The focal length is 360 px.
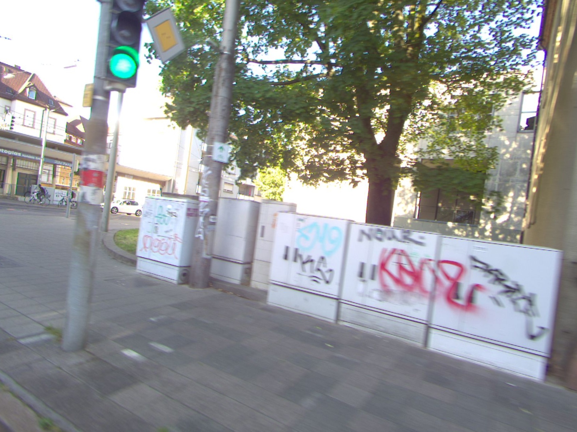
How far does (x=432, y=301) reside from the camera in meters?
4.33

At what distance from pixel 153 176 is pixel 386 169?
40.3 meters

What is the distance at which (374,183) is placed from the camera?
917 cm

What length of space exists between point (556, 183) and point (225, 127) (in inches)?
216

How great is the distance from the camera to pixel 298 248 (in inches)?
205

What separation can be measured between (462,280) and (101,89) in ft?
13.7

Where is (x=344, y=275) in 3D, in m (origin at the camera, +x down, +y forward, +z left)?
(0.80, 4.89, -0.77)

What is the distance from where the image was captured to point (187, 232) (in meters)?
6.10

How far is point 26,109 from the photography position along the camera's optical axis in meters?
51.4

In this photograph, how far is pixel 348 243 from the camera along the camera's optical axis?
4949mm

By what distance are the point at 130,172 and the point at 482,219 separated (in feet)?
118

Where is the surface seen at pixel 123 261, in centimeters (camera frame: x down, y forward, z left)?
(93, 750, 350)

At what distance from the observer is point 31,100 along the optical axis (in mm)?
51775

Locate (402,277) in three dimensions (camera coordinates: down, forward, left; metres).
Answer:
(0.74, 4.44, -1.43)

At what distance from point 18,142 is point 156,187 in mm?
16447

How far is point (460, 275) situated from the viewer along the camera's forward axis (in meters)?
4.15

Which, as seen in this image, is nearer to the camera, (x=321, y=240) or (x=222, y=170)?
(x=321, y=240)

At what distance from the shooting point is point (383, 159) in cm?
887

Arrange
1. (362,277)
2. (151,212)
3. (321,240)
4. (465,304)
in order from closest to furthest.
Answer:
(465,304) → (362,277) → (321,240) → (151,212)

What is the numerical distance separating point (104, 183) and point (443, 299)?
3819 millimetres

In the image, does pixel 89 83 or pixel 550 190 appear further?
pixel 550 190

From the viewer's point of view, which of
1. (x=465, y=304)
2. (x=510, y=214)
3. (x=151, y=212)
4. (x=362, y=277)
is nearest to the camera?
(x=465, y=304)

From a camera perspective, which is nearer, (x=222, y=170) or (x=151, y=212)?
(x=222, y=170)
